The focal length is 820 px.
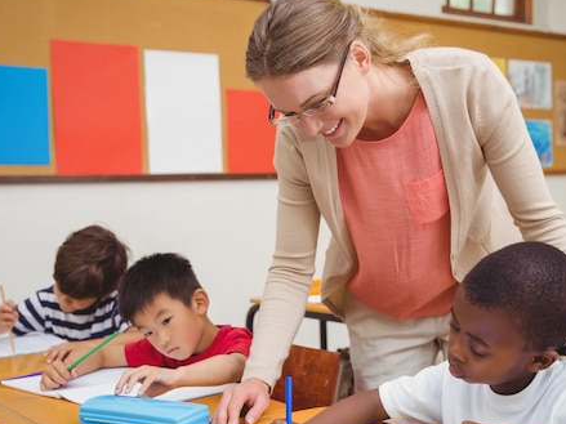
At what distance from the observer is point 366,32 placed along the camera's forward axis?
143 centimetres

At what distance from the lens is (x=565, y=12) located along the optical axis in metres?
5.31

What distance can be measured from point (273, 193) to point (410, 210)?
261cm

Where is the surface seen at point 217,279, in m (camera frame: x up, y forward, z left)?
(-0.32, 3.92, 0.32)

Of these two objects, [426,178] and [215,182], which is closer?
[426,178]

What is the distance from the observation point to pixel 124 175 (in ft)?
11.9

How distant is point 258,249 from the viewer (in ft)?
13.3

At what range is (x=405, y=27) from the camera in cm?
452

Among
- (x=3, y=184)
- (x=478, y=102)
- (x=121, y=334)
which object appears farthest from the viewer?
(x=3, y=184)

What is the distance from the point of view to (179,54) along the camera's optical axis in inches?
147

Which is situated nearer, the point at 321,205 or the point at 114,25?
the point at 321,205

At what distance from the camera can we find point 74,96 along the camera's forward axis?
11.4 ft

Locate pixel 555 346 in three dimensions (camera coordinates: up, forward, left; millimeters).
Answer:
(-183, 1101, -372)

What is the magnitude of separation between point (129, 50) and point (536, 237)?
259 cm

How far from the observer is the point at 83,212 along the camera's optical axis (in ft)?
11.6

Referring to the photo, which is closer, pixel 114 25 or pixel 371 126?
pixel 371 126

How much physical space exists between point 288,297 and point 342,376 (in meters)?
0.28

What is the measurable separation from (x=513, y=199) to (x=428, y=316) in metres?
0.35

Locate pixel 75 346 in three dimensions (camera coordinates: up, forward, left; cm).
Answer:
(-32, 193, 49)

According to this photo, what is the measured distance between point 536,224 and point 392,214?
275 millimetres

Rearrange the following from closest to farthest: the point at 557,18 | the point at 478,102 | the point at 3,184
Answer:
the point at 478,102, the point at 3,184, the point at 557,18

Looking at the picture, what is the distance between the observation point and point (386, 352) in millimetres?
1669

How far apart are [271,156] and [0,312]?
206 centimetres
